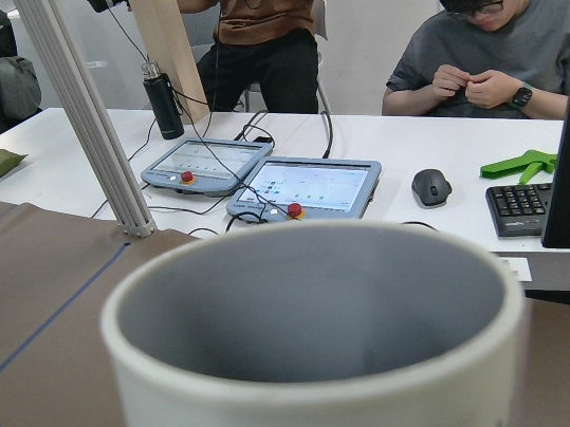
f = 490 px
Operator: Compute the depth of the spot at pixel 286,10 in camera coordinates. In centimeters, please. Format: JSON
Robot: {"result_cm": 169.8}
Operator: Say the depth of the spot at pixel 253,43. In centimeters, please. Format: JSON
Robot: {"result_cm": 173.7}
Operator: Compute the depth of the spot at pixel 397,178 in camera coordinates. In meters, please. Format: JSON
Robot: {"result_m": 1.070}
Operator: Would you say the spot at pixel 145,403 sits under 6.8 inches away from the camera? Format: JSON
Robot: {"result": true}
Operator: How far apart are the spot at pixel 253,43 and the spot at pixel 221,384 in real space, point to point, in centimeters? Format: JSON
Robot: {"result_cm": 177.8}
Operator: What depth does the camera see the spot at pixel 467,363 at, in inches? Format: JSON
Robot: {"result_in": 3.3}
